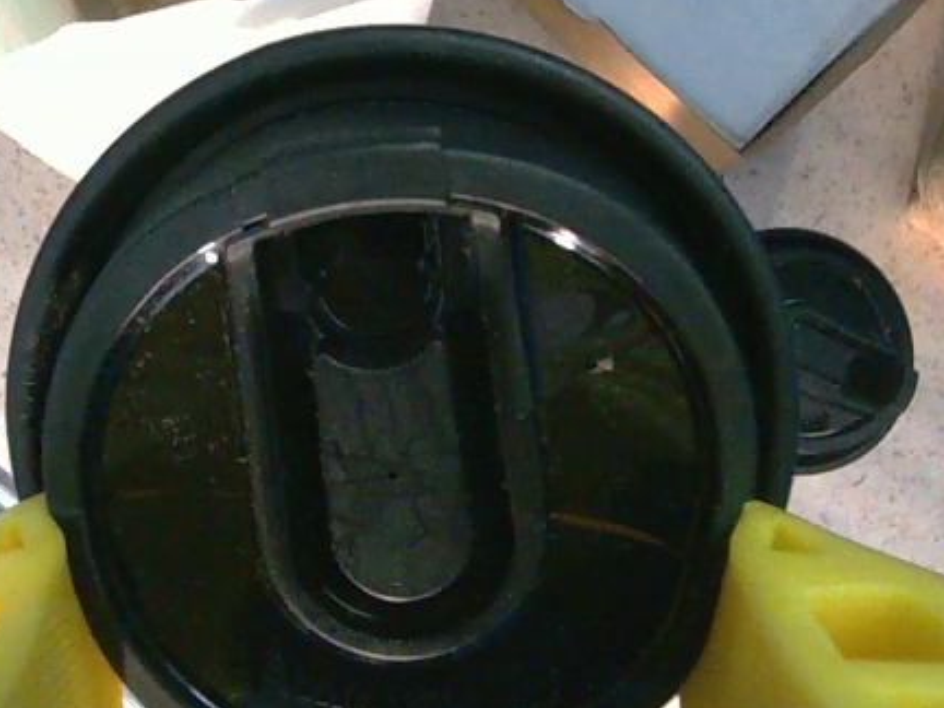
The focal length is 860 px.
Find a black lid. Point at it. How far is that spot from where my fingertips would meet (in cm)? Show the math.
Where the fingertips would meet: at (404, 553), depth ≈ 9.3 cm
Black lid: at (853, 337), depth ≈ 29.5 cm
Ahead = object depth - fingertip depth = 29.5 - 9.3 = 20.2 cm
Right of the fingertips ≈ 15.9 cm
Down from the fingertips ≈ 0.1 cm
Straight-line distance = √(ahead² + right² + down²) = √(20.2² + 15.9² + 0.1²) = 25.7 cm
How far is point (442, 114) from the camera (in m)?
0.082
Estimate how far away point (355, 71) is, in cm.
8.8
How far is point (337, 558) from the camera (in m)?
0.084
